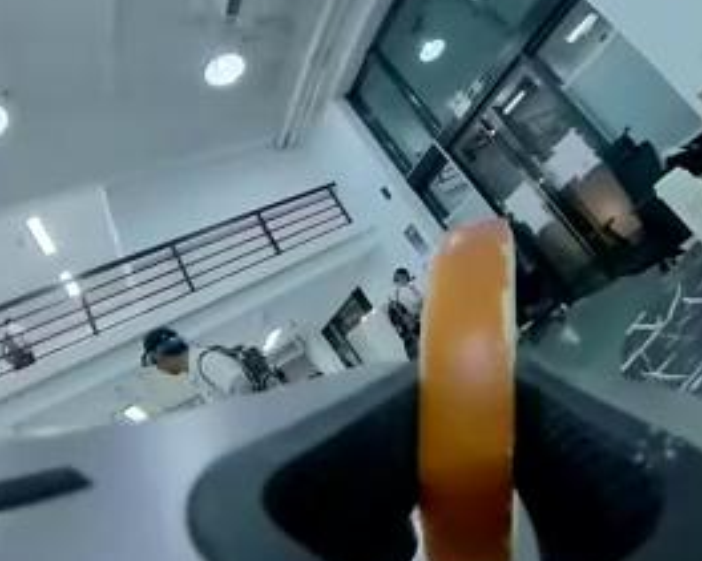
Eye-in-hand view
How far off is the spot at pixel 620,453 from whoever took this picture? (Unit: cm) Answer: 6cm
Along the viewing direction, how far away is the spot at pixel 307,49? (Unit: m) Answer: 4.90m
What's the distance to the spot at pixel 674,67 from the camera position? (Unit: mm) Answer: 2123mm
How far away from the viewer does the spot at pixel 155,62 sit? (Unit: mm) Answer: 4528mm
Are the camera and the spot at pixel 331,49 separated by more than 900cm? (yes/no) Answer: no
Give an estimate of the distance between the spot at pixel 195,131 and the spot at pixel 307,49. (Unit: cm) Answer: 220cm
